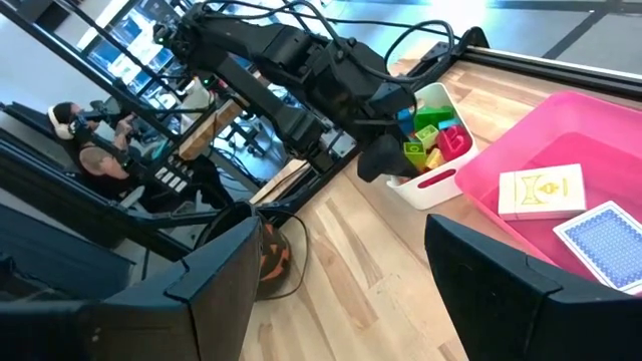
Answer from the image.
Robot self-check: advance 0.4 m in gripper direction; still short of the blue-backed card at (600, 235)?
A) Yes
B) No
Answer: B) No
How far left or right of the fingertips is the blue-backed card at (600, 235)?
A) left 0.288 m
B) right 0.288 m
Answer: B) right 0.288 m
